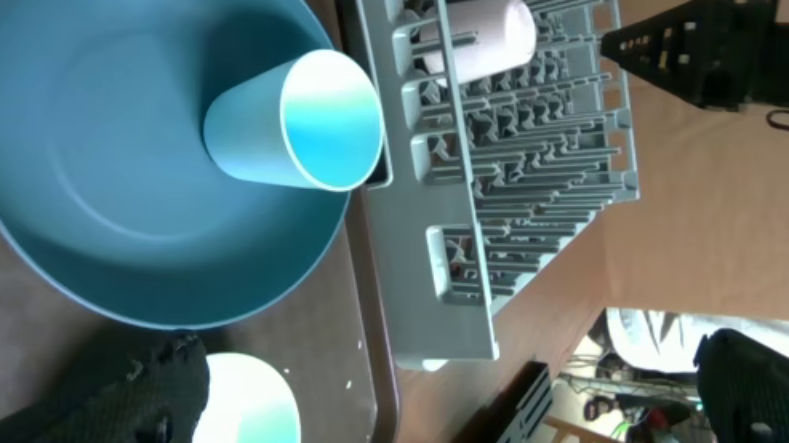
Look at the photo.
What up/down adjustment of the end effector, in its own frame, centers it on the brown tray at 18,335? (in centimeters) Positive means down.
9.4
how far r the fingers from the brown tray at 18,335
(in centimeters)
23.8
